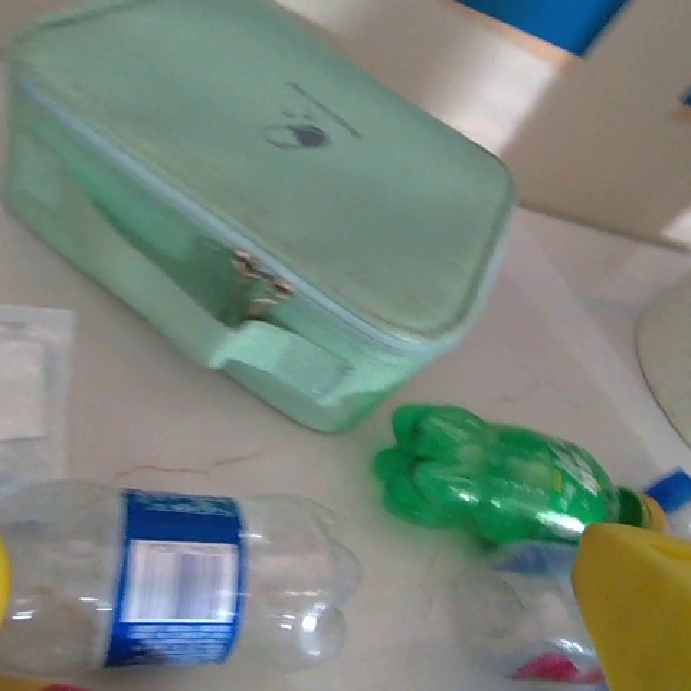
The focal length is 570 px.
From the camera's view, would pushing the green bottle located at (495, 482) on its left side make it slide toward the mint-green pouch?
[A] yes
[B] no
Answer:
B
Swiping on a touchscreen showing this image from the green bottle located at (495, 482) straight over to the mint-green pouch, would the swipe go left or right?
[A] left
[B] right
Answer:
A
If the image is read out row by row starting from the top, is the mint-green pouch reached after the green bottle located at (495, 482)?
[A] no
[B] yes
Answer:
A
